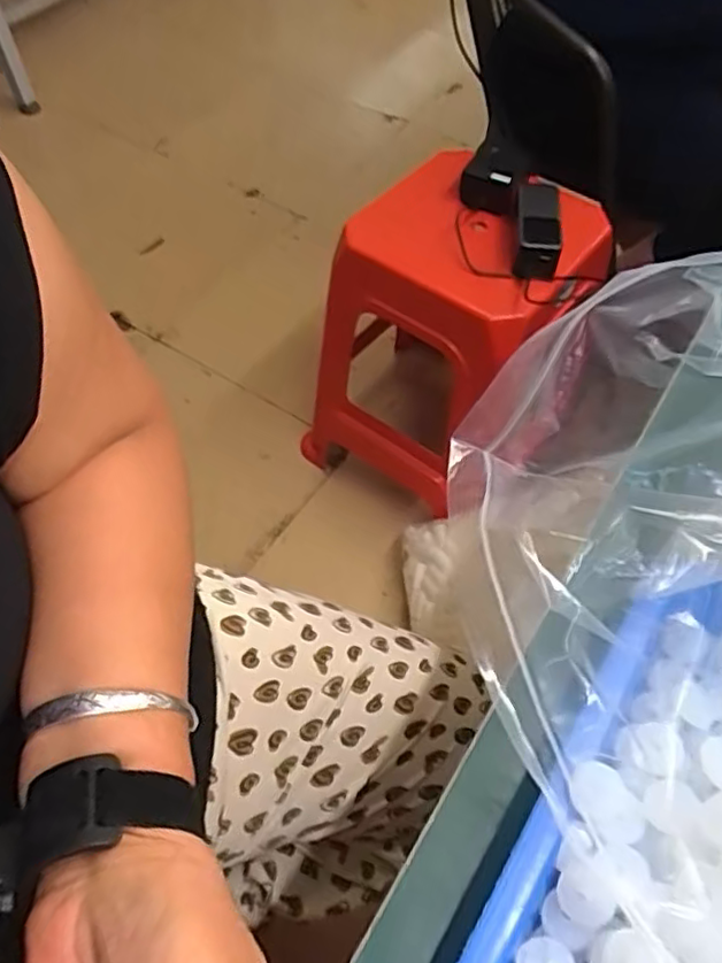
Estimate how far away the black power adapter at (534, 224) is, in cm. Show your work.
Opposite edges: (540, 181), (535, 280)
Actual size ≈ 13.2 cm
Size in pixels = sqrt((540 - 535)^2 + (280 - 181)^2) = 99 px
Focal length ≈ 700 px
Distance = focal length * actual size / size in pixels = 700 * 13.2 / 99 = 93.3 cm
